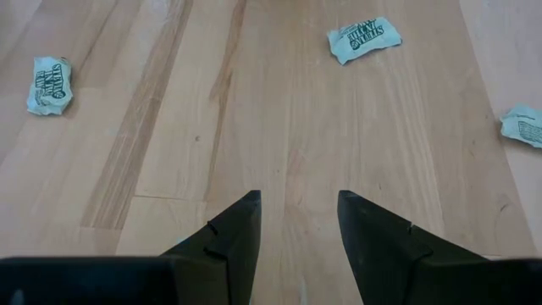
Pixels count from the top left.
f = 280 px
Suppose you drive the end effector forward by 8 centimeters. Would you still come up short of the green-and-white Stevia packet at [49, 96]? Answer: yes
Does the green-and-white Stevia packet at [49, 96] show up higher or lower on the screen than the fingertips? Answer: higher
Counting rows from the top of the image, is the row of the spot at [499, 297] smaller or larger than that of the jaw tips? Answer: larger
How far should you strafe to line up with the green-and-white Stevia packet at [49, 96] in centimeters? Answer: 17.1 centimeters left
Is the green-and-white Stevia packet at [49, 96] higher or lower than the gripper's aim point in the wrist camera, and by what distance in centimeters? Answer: 2.6 centimeters up
